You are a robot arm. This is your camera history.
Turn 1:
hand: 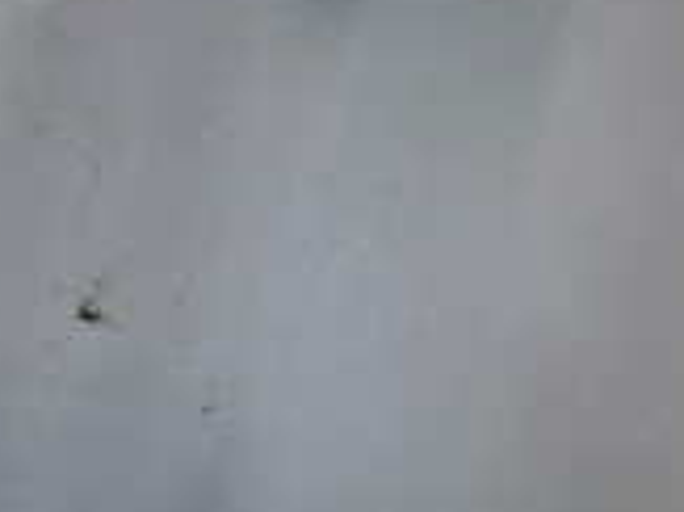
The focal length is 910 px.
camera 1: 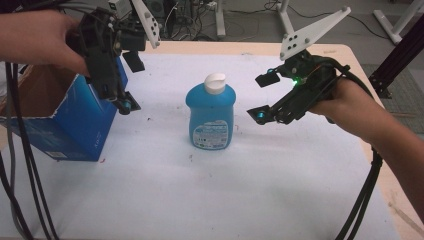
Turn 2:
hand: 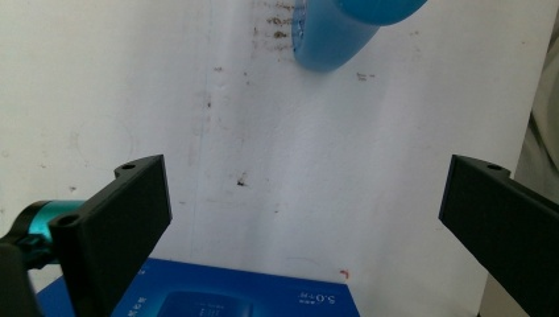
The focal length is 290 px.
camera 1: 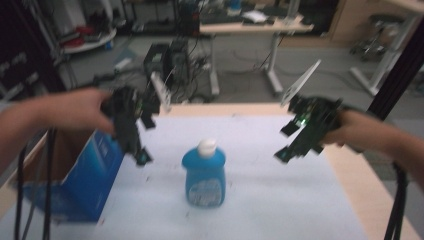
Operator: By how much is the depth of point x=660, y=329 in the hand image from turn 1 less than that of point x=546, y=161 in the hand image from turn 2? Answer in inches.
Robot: 4.6 in.
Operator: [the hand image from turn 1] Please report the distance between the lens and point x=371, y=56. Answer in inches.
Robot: Approximately 9.9 in.
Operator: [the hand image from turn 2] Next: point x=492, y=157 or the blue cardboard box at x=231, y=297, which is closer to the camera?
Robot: The blue cardboard box at x=231, y=297.
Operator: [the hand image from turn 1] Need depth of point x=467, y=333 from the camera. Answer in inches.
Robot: Approximately 10.3 in.
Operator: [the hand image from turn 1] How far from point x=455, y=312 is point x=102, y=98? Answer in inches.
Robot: Approximately 4.5 in.
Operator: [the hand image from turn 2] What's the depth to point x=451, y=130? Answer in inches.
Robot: Approximately 10.4 in.
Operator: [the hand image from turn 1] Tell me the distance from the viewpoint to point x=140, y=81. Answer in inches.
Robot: Approximately 9.7 in.
